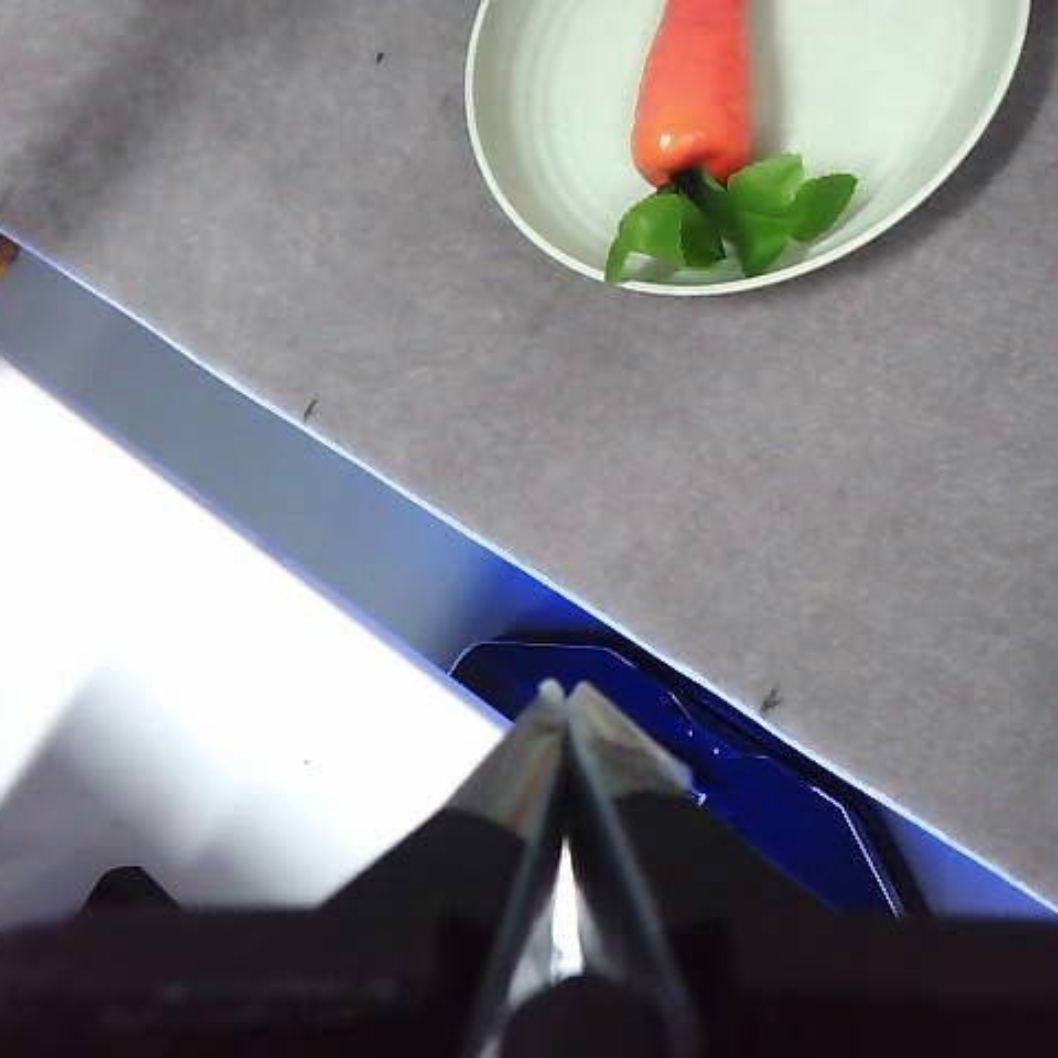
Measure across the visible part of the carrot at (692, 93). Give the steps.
True size ≈ 3.7 cm
Edge pixels: (640, 93), (748, 93)
Apparent size = 748 - 640 = 108 px
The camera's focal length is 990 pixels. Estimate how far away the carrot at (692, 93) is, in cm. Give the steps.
Distance = focal length * true size / apparent size = 990 * 3.7 / 108 = 33.9 cm
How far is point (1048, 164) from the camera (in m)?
0.33
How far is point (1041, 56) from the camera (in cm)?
33.9
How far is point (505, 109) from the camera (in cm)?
39.5
